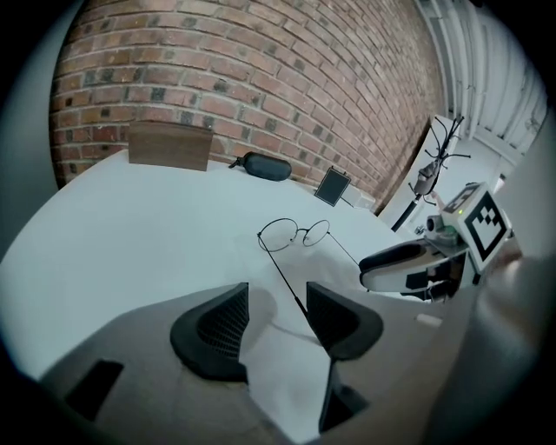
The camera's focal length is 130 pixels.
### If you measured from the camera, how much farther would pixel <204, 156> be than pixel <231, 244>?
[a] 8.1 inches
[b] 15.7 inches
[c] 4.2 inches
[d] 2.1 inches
c

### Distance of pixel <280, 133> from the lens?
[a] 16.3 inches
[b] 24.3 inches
a

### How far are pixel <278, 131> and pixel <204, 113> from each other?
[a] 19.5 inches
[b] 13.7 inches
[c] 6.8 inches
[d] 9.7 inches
d

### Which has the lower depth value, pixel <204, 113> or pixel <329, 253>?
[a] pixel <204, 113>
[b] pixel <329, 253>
b

